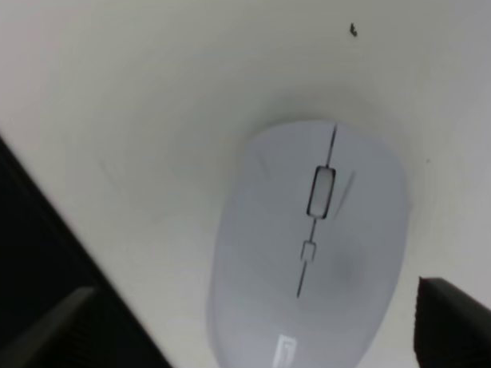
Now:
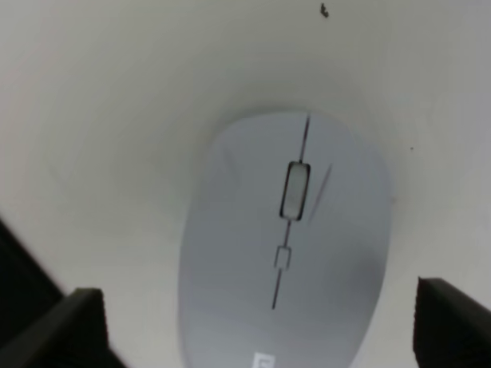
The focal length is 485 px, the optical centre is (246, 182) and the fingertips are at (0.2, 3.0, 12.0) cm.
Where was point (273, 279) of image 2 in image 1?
[298, 270]
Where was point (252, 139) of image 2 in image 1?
[283, 144]
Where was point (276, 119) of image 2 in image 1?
[306, 127]
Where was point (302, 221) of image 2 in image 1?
[326, 219]
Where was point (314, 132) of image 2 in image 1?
[341, 140]
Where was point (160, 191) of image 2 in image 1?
[197, 189]
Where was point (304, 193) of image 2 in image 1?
[329, 195]
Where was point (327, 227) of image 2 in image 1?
[348, 227]
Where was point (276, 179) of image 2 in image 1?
[304, 181]
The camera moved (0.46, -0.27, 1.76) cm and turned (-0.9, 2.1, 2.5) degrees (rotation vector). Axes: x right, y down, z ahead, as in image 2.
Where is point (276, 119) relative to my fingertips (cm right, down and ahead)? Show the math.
Same point in image 1: (306, 127)
Lens distortion: small
Without the rotation = (306, 127) rotated by (0.9, -2.1, -2.5) degrees = (286, 117)
Disparity in x = 286 - 276 = 10 px
Pixels from centre = 286 - 246 = 40 px
Depth = (focal length · move right - pixels from centre · move ahead) / disparity = (485 · 0.46 - 40 · 1.76) / 10 = (223.1 - 70.4) / 10 = 152.7 / 10 = 15.3 cm
Right of the camera = (x - centre x) · depth / focal length = (276 - 246) · 15.3 / 485 = 0.9 cm
Down from the camera = (y - centre y) · depth / focal length = (119 - 182) · 15.3 / 485 = -2.0 cm
From the fingertips = (right, down, depth) - fingertips = (0.9, -2.0, 15.3) - (0.2, 3.0, 12.0) = (0.7, -5.0, 3.3) cm
Would the fingertips close on that exact spot? no
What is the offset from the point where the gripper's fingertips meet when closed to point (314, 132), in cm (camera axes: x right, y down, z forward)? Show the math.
Same point in image 1: (341, 140)
Lens distortion: small
Without the rotation = (341, 140) rotated by (0.9, -2.1, -2.5) degrees = (321, 129)
Disparity in x = 321 - 314 = 7 px, too small to triangulate
Depth by eye ≈ 15.4 cm
Right of the camera = (x - centre x) · depth / focal length = (314 - 246) · 15.4 / 485 = 2.2 cm
Down from the camera = (y - centre y) · depth / focal length = (132 - 182) · 15.4 / 485 = -1.6 cm
From the fingertips = (right, down, depth) - fingertips = (2.2, -1.6, 15.4) - (0.2, 3.0, 12.0) = (2.0, -4.6, 3.4) cm
Would the fingertips close on that exact spot? no
